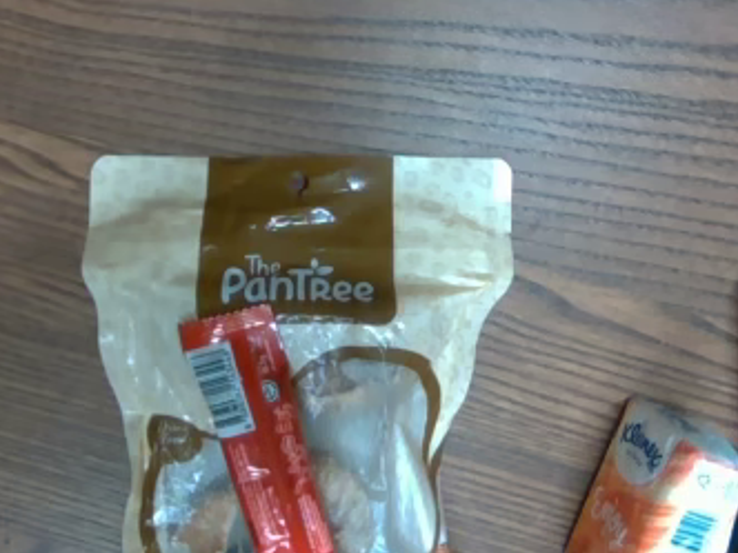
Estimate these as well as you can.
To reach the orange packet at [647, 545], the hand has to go right.
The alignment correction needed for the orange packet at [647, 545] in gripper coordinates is 106 mm to the right and 119 mm down.
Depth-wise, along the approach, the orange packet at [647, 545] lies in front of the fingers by 107 mm.
